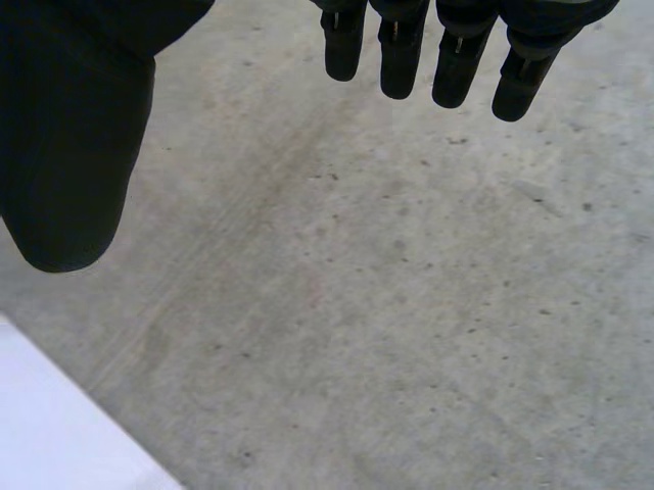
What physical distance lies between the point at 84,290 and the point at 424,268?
18.01 inches

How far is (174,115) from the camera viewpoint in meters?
0.585

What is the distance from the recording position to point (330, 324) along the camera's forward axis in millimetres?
517

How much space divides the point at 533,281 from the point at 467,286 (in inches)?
3.34

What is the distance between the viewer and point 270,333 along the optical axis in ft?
1.703

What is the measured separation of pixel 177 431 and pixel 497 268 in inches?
17.95

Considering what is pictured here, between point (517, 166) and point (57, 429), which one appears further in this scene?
point (517, 166)

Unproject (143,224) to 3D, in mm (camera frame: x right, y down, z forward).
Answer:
(-249, -24, 556)

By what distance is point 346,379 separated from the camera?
503 millimetres

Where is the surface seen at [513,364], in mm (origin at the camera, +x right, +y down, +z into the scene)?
(235, 153, 495)

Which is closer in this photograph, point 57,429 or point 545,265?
point 57,429

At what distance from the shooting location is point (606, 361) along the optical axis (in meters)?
0.489

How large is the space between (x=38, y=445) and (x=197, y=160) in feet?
1.231

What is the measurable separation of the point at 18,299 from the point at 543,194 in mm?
724

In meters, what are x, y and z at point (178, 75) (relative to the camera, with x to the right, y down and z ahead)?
(-0.217, -0.249, 0.597)

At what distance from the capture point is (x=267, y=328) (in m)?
0.520

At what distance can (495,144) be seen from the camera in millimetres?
551

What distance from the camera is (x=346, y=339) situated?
0.512 metres

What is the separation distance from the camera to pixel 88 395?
0.515m

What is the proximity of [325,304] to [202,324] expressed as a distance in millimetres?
162
